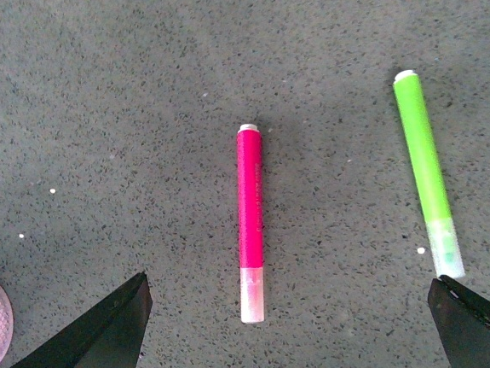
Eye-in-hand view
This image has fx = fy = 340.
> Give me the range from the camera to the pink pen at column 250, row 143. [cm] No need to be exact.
Maybe 23 centimetres.
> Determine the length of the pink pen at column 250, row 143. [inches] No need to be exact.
Approximately 5 inches.
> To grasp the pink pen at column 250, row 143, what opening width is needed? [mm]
About 15 millimetres.
